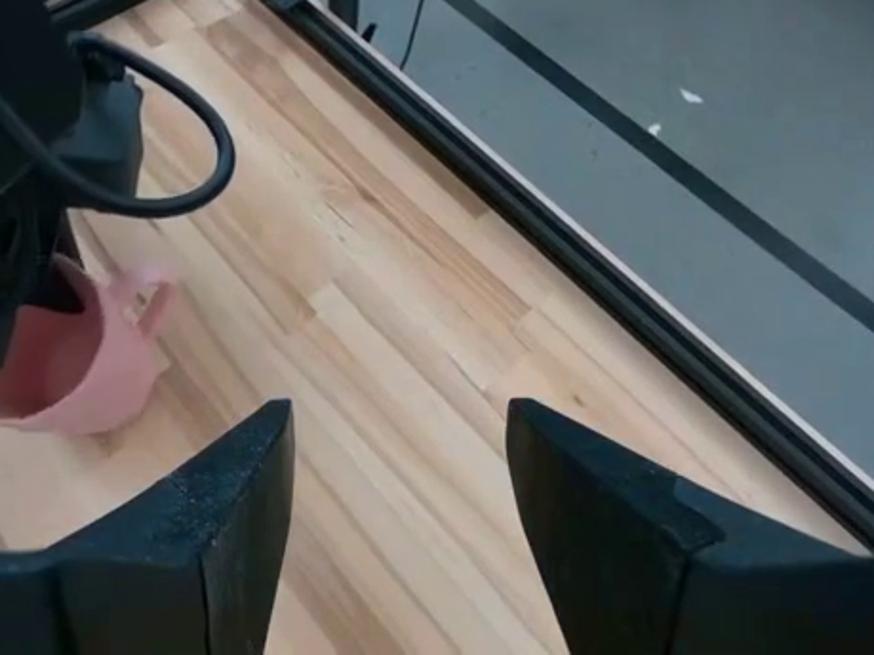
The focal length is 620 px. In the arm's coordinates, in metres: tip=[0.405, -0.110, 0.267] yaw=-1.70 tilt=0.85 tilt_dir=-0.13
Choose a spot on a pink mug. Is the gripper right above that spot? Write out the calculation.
Pink mug: pixel (63, 370)
Where the gripper would land: (369, 576)
Offset right in the picture ~ -0.178 m
Offset up in the picture ~ 0.106 m
Picture right, in the arm's axes = (cos(yaw), sin(yaw)) = (cos(-1.70), sin(-1.70)) = (-0.129, -0.992)
Picture up, in the arm's axes = (-sin(yaw), cos(yaw)) = (0.992, -0.129)
Move = offset right * picture right + offset up * picture up = -0.178 * (-0.129, -0.992) + 0.106 * (0.992, -0.129) = (0.128, 0.163) m
Goal = tip + move = (0.405, -0.110) + (0.128, 0.163) = (0.533, 0.053) m
Distance to move = sqrt(0.128**2 + 0.163**2) = 0.207 m
Lined up (within 0.02 m)? 0.207 >= 0.02, so no
